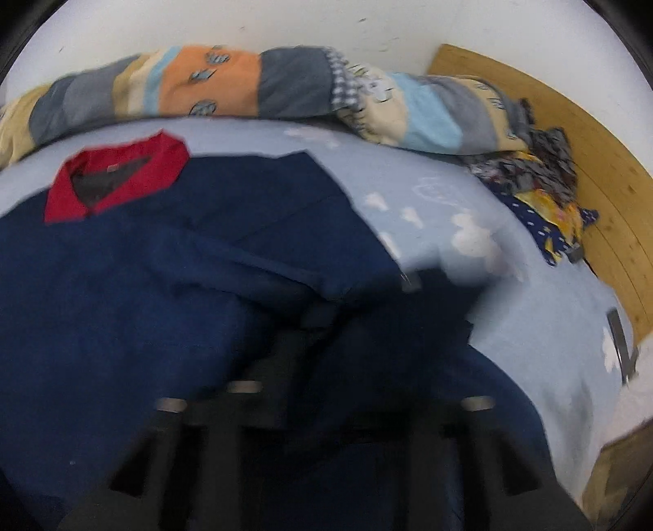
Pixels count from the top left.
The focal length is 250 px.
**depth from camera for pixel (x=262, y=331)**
roughly 5.2 inches

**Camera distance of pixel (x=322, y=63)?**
roughly 12.0 inches

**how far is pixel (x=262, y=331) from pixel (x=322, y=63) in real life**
roughly 16.3 inches

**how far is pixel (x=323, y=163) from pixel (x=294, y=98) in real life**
roughly 6.1 inches

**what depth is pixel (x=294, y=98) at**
roughly 13.3 inches

